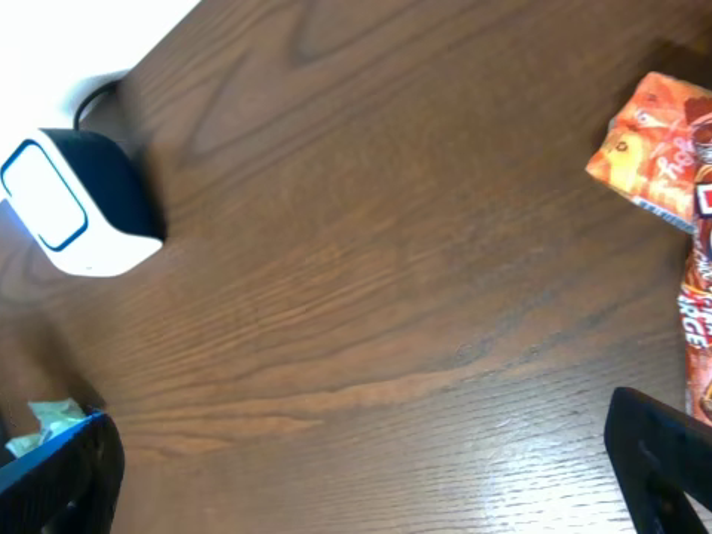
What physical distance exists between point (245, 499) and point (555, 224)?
0.336m

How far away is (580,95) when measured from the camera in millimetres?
257

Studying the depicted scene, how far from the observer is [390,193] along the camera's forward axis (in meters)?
0.317

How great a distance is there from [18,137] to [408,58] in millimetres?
311

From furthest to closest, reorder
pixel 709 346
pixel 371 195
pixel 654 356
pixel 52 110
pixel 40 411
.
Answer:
pixel 40 411, pixel 52 110, pixel 371 195, pixel 654 356, pixel 709 346

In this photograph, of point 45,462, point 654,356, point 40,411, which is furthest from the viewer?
point 40,411

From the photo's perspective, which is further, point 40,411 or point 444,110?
point 40,411

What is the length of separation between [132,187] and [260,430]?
9.48 inches

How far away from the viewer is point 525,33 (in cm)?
26.7

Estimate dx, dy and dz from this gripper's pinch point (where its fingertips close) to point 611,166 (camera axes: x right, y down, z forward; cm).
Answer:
(12.3, -8.2, 13.4)

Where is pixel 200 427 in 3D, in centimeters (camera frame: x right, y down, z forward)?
(-14.0, 14.6, 43.3)

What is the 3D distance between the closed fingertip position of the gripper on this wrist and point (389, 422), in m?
0.251

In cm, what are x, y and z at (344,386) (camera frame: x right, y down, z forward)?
(-0.8, 8.7, 35.0)

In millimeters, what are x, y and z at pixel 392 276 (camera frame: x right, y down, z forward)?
(24, 6, 322)

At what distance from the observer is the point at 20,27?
1.116 ft

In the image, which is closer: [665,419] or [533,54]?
[665,419]

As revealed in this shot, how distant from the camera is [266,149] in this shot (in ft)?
1.198

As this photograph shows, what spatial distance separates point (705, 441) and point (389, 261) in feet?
0.835

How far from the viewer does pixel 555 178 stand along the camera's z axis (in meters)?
0.267

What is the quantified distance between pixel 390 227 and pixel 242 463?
24.5cm

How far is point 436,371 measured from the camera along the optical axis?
313 millimetres

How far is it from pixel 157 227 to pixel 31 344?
0.282 m

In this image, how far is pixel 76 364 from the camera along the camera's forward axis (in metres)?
0.526

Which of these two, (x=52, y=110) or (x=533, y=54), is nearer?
(x=533, y=54)

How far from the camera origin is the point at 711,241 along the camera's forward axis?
0.186 metres

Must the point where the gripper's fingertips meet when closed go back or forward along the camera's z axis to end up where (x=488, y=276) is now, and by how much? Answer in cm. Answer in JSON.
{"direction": "forward", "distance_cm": 19.6}

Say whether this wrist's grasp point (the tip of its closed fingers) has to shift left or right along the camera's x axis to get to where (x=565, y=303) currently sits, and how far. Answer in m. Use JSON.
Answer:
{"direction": "right", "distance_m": 0.119}
